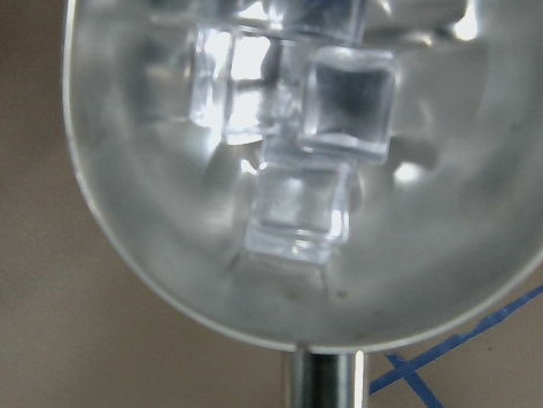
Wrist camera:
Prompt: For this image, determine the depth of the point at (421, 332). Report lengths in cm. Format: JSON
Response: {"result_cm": 13.3}

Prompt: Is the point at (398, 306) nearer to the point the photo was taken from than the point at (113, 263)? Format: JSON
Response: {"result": true}

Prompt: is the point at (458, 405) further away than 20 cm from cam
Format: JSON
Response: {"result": true}

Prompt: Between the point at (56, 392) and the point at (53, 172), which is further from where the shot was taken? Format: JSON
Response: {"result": "point at (56, 392)"}

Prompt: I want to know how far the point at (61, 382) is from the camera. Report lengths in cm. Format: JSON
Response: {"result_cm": 36.7}

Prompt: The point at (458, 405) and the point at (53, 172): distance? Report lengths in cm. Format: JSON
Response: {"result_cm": 32.3}

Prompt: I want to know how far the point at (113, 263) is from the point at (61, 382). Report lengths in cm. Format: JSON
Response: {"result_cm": 10.3}

